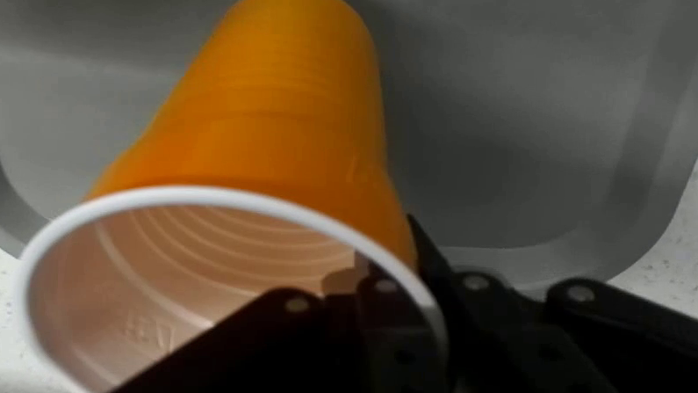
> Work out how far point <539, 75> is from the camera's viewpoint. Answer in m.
0.247 m
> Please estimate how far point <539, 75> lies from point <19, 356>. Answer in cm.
33.0 cm
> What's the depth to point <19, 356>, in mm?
372 mm
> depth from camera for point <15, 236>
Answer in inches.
11.5 in
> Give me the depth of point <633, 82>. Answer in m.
0.249 m
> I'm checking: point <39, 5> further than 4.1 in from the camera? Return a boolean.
true
